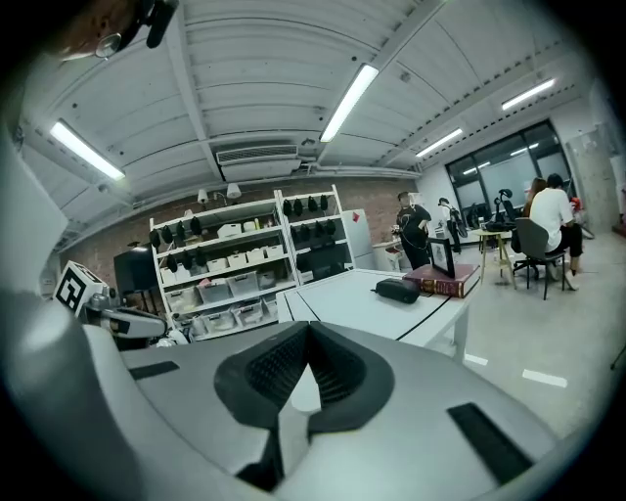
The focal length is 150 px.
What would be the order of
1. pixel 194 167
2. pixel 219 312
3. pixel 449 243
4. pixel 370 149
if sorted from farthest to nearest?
pixel 370 149 → pixel 194 167 → pixel 219 312 → pixel 449 243

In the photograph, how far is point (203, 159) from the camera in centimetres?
196.7

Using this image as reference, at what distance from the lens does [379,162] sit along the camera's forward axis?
3.577m

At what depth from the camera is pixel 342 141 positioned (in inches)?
101.18

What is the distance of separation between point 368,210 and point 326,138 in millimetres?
2157

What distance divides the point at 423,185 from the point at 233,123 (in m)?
5.489

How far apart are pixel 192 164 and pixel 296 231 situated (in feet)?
7.322

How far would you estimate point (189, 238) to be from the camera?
1.713m

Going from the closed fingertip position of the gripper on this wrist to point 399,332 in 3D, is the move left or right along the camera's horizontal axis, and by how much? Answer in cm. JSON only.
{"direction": "right", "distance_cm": 19.3}

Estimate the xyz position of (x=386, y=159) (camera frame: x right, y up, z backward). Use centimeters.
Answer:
(196.3, 233.8, -333.3)

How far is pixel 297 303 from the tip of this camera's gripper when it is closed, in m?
0.557

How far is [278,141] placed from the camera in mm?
2208

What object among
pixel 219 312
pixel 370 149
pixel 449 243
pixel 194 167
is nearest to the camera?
pixel 449 243

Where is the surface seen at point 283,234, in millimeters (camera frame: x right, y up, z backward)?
(-438, 204, -2149)

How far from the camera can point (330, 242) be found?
6.514 ft

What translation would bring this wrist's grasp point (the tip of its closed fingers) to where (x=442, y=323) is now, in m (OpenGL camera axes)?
(0.282, -0.107, -0.126)

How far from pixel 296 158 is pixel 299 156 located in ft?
1.137

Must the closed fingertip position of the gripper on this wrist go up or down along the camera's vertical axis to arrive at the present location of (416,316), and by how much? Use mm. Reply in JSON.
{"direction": "down", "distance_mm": 113}

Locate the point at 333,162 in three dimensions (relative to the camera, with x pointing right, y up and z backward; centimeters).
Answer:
(50.6, 212.8, -336.9)

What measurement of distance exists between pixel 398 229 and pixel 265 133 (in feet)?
8.351

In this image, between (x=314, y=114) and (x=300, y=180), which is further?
(x=300, y=180)

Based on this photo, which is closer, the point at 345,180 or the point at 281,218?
the point at 281,218

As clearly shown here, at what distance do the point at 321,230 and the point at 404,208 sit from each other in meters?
1.445

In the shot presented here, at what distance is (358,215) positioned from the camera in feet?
8.635

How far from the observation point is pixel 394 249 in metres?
2.896

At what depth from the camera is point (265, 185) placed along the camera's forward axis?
278.2 centimetres

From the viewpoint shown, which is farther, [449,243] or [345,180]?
[345,180]
